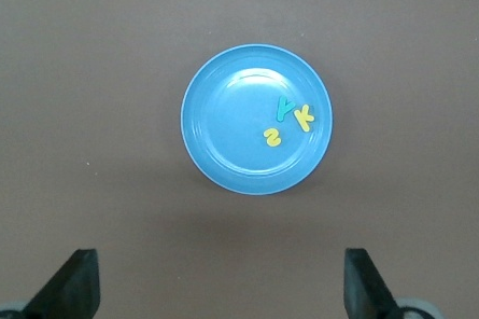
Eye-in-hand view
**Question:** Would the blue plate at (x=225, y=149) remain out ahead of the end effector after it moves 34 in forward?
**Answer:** no

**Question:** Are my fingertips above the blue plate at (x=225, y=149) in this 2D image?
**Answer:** no

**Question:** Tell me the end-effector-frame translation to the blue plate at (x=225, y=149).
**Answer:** 0.9 in to the left, 1.6 in down and 15.6 in forward

